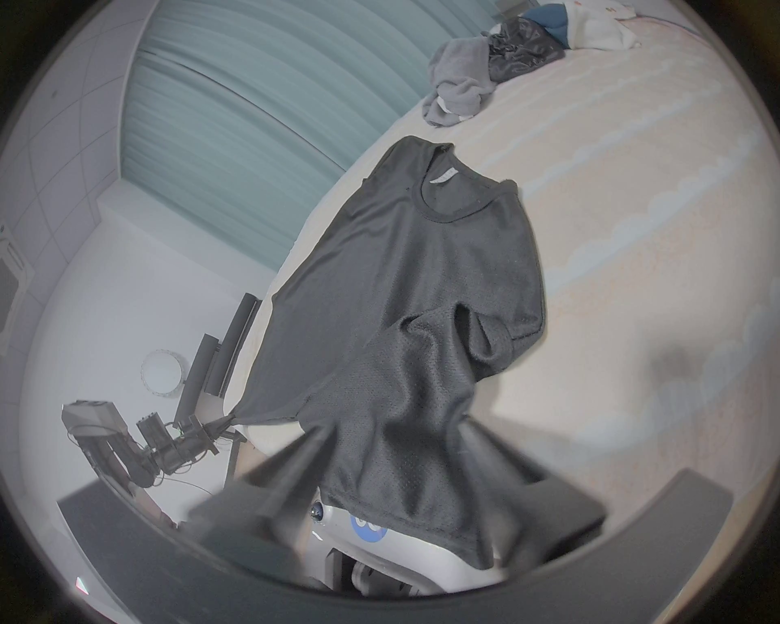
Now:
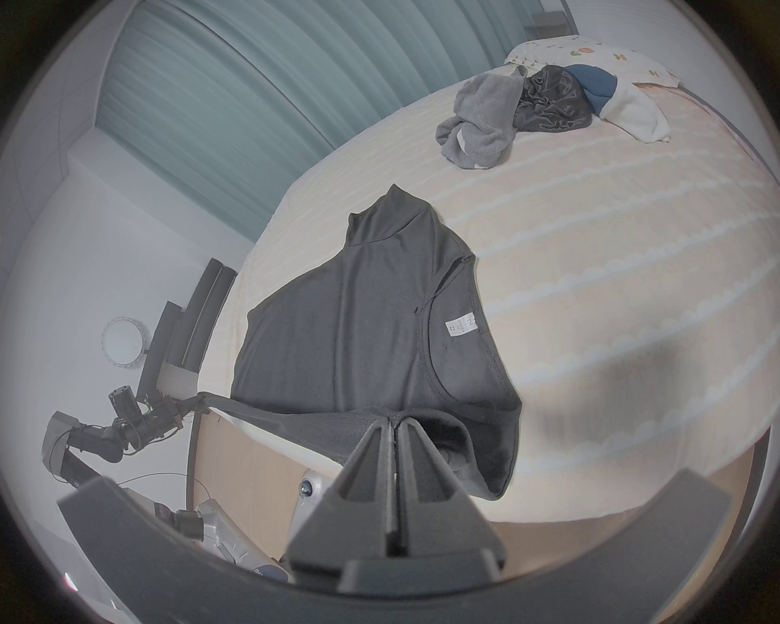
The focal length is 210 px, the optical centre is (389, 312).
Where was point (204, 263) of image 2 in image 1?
[239, 298]
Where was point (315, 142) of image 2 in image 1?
[325, 169]
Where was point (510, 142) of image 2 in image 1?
[490, 91]
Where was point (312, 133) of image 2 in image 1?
[322, 162]
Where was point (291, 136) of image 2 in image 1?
[304, 168]
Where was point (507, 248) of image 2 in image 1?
[504, 154]
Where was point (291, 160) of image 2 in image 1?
[308, 190]
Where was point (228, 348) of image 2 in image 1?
[249, 362]
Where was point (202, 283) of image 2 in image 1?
[237, 316]
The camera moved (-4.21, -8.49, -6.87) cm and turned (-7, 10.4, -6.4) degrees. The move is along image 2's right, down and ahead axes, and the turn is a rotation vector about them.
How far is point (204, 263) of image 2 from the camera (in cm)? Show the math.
Same point in image 1: (239, 298)
Lens distortion: too large to triangulate
Depth by eye ≈ 176.7 cm
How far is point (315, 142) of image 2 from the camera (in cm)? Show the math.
Same point in image 1: (325, 169)
Lens distortion: too large to triangulate
Depth by eye ≈ 124.8 cm
